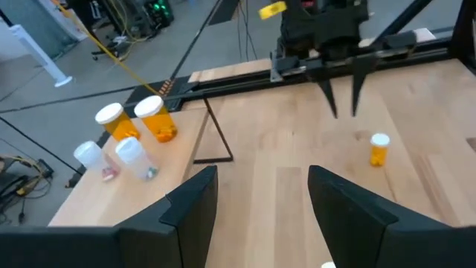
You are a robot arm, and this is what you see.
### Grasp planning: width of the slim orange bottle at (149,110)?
I'd estimate 4 cm.

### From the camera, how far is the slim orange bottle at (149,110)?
35 cm, roughly.

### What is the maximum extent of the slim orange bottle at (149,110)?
Looks like 7 cm.

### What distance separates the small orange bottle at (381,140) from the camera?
I'd say 38 cm.

